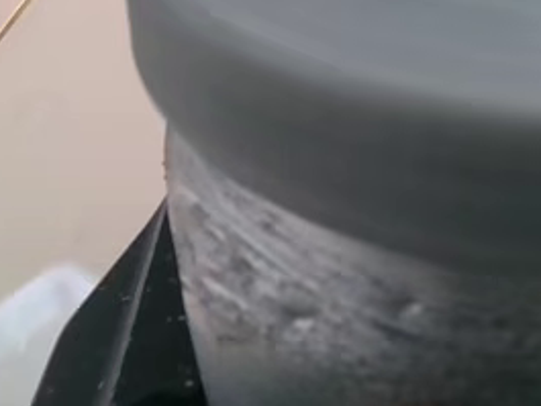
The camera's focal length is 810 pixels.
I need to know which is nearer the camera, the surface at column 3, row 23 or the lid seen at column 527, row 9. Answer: lid seen at column 527, row 9
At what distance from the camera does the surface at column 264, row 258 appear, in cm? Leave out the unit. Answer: 6.0
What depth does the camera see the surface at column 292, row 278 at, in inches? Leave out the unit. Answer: 2.4
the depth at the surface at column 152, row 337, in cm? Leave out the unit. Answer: 6.7
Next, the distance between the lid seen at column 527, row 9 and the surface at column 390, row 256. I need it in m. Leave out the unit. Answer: 0.020
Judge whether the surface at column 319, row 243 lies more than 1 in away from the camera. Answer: Yes.
